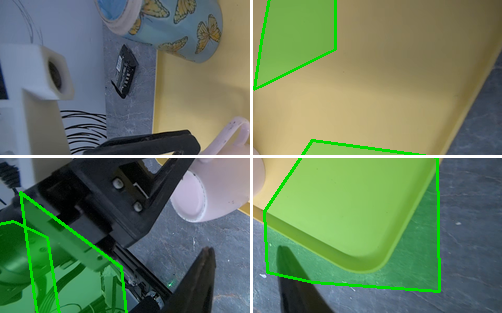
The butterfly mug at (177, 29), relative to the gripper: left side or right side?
Left
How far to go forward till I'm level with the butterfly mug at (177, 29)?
169 millimetres
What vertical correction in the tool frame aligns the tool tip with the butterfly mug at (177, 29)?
117 millimetres up
